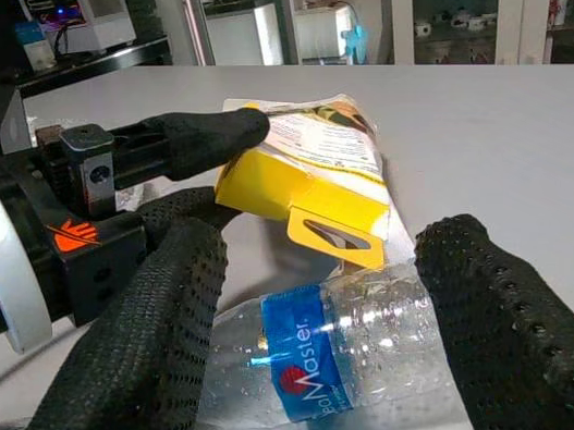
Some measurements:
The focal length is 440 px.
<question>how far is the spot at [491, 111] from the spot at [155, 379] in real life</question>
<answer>41.9 centimeters</answer>
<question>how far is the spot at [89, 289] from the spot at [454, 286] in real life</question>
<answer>11.5 centimeters</answer>
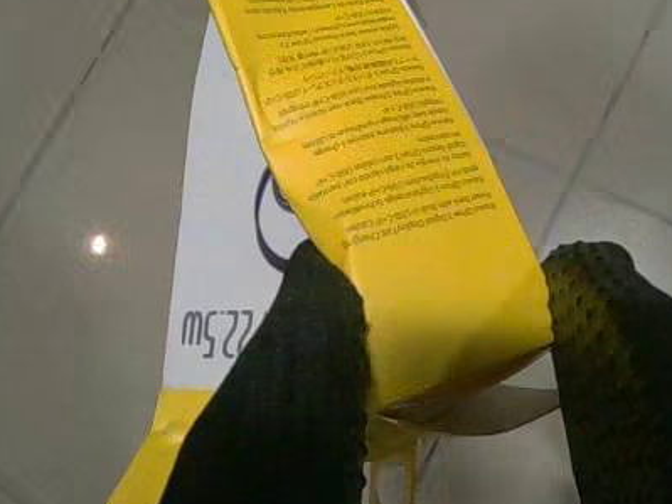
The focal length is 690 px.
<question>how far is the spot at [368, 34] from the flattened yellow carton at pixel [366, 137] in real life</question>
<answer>2.5 centimeters</answer>
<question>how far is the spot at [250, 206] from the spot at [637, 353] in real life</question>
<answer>9.3 centimeters</answer>
